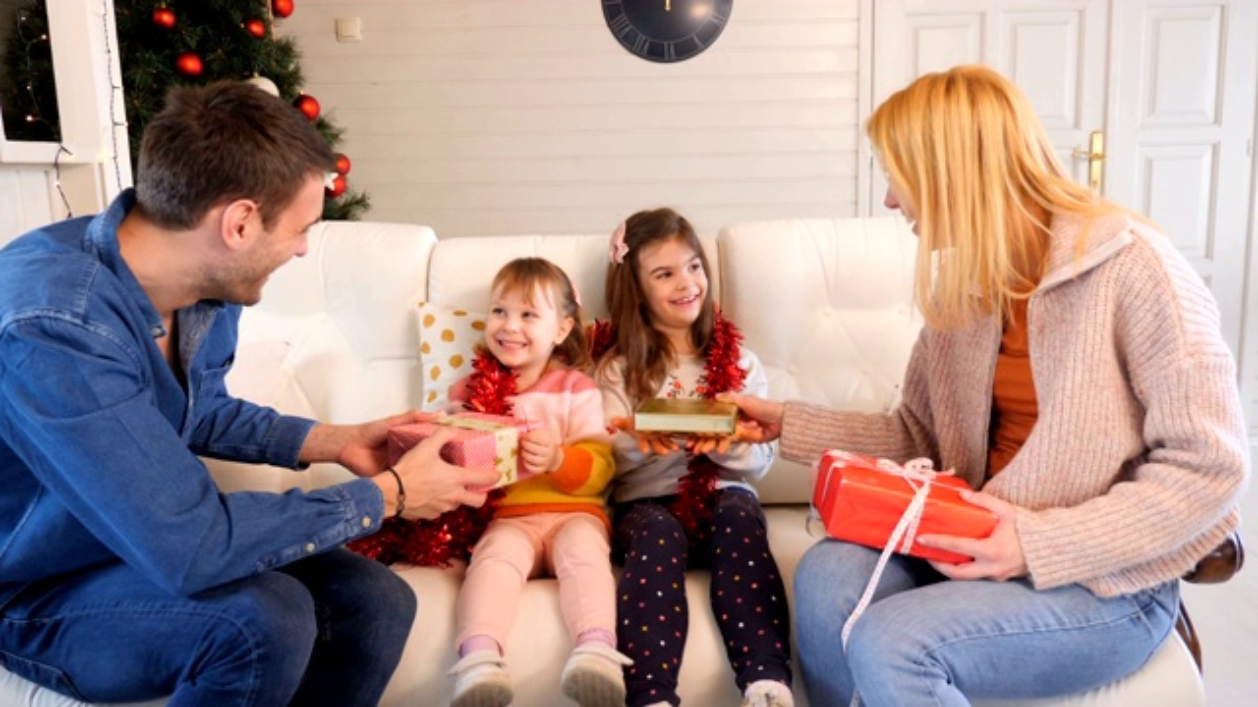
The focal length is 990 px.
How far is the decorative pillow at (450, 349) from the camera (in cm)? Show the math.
Edge pixels: (435, 304), (435, 410)
Physical span ≈ 24.0 cm
Span in the image = 410 - 304 = 106 px
Distance from the camera = focal length × physical span / span in the image = 990 × 24.0 / 106 = 224.2 cm
